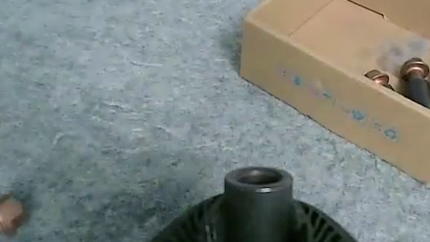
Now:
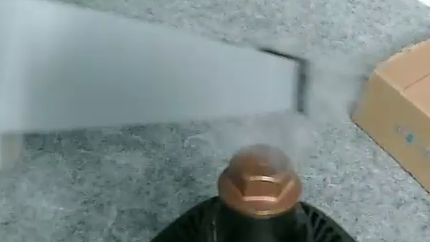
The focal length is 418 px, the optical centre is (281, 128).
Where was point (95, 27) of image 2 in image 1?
moved
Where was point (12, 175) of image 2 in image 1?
out of view
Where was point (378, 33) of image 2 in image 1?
out of view
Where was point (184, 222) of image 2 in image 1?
on the gripper
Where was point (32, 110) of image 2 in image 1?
out of view
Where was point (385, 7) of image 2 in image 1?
out of view
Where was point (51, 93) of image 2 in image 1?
out of view
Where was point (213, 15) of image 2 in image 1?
out of view
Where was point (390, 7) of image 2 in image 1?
out of view
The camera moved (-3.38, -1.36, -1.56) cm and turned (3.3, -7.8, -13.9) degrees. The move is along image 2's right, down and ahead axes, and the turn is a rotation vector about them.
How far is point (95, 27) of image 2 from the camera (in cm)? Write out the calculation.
Same point in image 1: it moved, so can't triangulate
Estimated depth ≈ 8.1 cm
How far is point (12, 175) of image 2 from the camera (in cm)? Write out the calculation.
Same point in image 1: out of view, so can't triangulate
Estimated depth ≈ 23.5 cm
